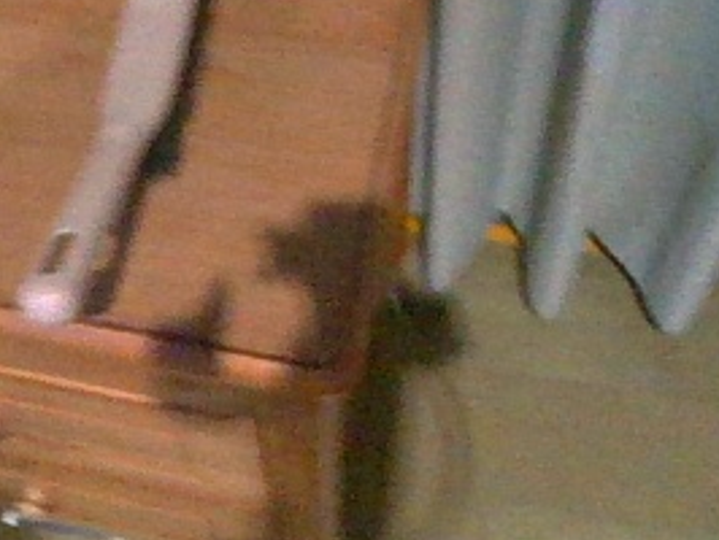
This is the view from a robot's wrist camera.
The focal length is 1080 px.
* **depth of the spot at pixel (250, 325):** 538 mm
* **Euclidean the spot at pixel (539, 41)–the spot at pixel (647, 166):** 180 mm
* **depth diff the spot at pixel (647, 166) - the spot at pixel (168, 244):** 422 mm
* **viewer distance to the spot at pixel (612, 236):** 1075 mm
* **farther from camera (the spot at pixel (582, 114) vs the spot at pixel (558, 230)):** The spot at pixel (558, 230)
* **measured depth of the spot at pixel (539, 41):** 870 mm
